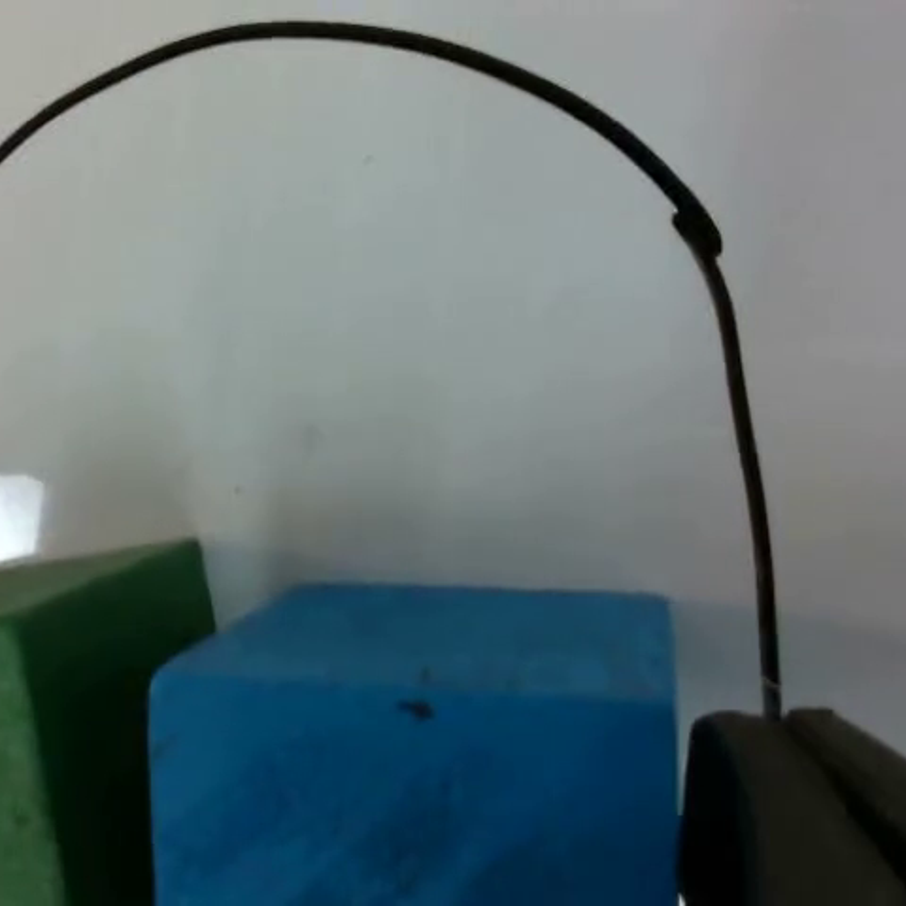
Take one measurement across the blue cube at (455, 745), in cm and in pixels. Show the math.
Actual size ≈ 5.0 cm
Edge pixels: (150, 745), (674, 745)
Apparent size = 674 − 150 = 524 px
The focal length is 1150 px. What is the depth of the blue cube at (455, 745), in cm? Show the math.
Distance from the camera = focal length × actual size / apparent size = 1150 × 5.0 / 524 = 11.0 cm
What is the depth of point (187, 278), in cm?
16.7
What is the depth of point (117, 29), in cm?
16.7
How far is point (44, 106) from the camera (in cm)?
17.1
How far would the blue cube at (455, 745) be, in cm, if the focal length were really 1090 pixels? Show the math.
Distance from the camera = focal length × actual size / apparent size = 1090 × 5.0 / 524 = 10.4 cm
